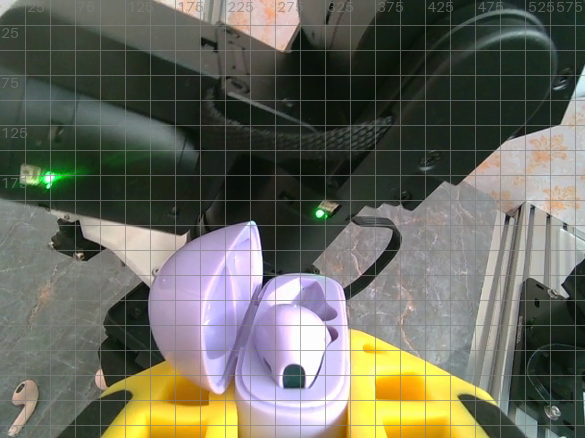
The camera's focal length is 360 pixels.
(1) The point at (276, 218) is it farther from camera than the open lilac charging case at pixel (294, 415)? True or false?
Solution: True.
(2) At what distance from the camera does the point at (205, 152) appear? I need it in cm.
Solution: 10.8
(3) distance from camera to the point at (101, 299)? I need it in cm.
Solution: 31.2
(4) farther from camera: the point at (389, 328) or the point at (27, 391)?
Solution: point at (389, 328)
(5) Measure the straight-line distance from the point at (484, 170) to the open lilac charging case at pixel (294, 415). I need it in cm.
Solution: 71.3
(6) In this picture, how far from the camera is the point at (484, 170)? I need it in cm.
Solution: 65.7
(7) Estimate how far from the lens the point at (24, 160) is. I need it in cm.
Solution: 9.4
